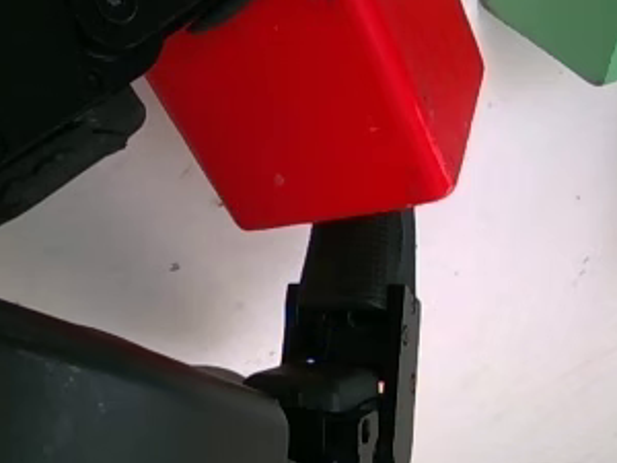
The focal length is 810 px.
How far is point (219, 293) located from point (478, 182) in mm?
103

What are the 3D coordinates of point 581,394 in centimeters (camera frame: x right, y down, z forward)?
(16.0, 9.6, 50.1)

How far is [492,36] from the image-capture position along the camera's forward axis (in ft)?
0.817

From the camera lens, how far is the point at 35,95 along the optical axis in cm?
8.3

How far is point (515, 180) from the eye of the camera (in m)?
0.309

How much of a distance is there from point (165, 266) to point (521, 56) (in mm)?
130

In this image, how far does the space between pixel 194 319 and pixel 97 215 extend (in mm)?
64

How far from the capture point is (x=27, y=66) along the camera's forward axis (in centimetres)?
8.2

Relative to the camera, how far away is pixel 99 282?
0.233 metres

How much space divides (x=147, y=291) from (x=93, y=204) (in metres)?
0.043

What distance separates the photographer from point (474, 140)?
27.9 centimetres

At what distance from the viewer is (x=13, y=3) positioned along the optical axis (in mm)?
81

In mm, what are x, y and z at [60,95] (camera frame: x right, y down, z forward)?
(-27, -15, 85)

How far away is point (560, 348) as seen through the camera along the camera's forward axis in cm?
43.8

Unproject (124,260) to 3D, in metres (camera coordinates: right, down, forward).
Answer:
(-0.054, 0.008, 0.232)

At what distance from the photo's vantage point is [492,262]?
0.342 metres
